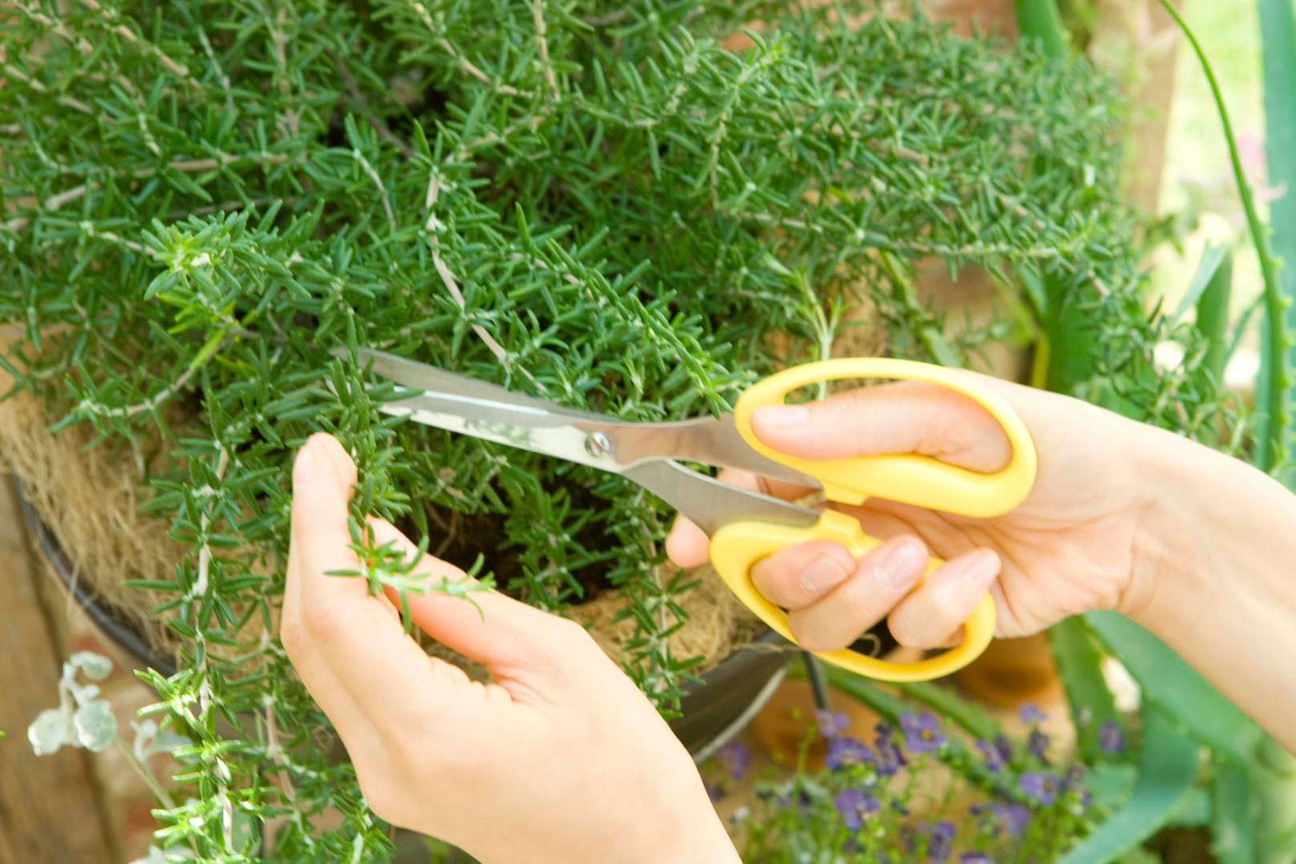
| camera range to the black pot rim at <163, 665> | 44.1 cm |
| longest side of the metal scissor blade at <563, 423> | 12.6 cm |
| the yellow scissor handle at <882, 484>_width | 8.6 cm |
